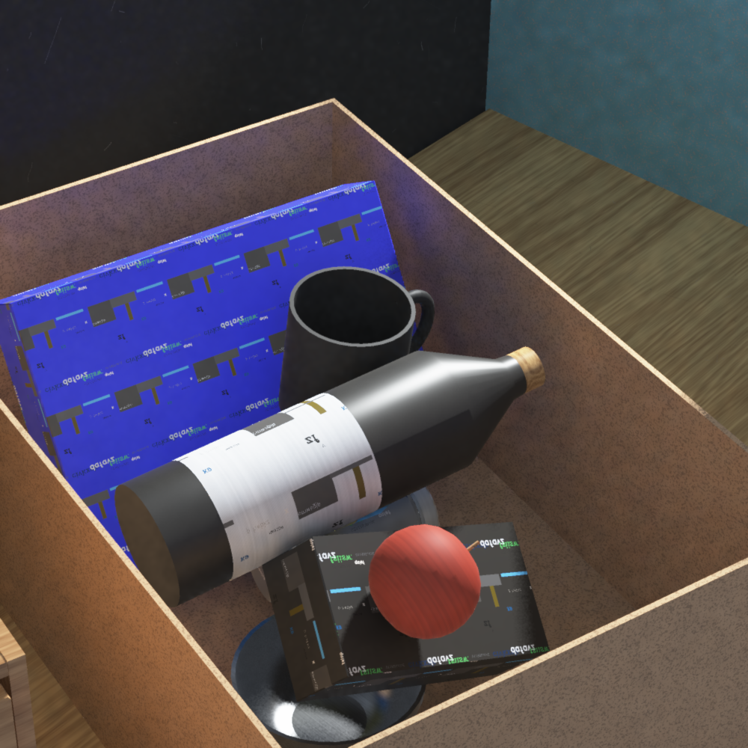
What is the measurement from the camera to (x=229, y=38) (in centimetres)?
184.5

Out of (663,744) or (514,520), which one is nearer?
(663,744)

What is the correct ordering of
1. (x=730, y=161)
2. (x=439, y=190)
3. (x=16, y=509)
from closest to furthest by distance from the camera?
1. (x=16, y=509)
2. (x=439, y=190)
3. (x=730, y=161)

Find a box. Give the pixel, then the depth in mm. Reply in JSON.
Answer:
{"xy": [367, 645], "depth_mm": 1414}

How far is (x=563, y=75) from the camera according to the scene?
6.921 feet

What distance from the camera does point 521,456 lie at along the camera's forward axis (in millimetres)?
1714

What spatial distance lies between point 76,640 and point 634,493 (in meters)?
0.411

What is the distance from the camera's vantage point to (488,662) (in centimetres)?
148.9

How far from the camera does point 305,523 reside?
4.759ft

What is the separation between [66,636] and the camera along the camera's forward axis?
1.524 meters

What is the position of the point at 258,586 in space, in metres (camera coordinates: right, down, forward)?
(-0.086, 0.158, 1.643)

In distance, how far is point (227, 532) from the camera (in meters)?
1.421

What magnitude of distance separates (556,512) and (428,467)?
23.5 cm

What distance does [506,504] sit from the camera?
5.683 feet

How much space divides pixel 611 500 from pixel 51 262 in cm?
47.1

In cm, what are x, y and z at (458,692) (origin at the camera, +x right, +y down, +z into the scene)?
(6.0, 22.7, 157.5)

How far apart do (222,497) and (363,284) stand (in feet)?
0.829

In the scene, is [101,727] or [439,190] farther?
[439,190]
